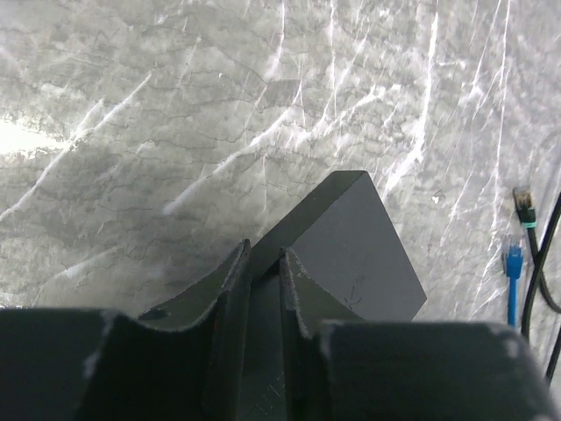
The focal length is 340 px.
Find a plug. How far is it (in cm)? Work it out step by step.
Position in the image: (522, 195)
Edges: (520, 187), (529, 227)
Apparent size = sqrt((529 - 520)^2 + (227 - 187)^2) = 41 px
True size ≈ 3.9 cm
Distance from the camera = focal length * true size / apparent size = 340 * 3.9 / 41 = 32.3 cm
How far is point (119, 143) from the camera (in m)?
0.136
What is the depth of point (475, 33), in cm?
26.3
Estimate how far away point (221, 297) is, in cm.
8.8
